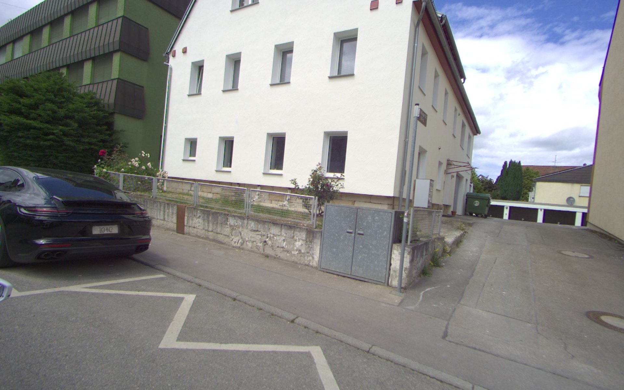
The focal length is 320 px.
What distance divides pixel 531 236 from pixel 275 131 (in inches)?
357

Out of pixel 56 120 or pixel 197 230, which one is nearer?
pixel 197 230

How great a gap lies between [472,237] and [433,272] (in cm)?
457

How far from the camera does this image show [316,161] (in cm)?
933

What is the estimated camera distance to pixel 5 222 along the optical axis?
4234mm

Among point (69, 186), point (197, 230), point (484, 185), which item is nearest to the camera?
point (69, 186)

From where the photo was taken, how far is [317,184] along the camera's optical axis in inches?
309

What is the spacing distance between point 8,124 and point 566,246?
20.0 m

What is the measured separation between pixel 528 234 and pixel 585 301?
243 inches

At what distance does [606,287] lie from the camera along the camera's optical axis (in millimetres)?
6176

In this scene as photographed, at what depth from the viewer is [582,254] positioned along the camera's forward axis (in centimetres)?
845

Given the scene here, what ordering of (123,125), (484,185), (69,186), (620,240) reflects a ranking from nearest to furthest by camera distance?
(69,186)
(620,240)
(123,125)
(484,185)

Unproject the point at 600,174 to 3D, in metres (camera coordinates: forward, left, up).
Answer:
(13.46, -12.04, 1.18)

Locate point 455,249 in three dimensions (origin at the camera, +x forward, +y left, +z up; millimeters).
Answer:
(7982, -3533, -1102)

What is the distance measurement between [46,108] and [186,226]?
365 inches

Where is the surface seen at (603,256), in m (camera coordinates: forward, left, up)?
(8.32, -7.52, -1.32)

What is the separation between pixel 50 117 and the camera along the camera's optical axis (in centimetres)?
1283

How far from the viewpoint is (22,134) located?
1249cm

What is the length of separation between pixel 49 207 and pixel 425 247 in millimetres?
5846

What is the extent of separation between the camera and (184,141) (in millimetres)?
12544

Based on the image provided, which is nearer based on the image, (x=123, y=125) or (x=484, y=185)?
(x=123, y=125)

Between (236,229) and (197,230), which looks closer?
(236,229)

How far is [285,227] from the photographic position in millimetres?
6569
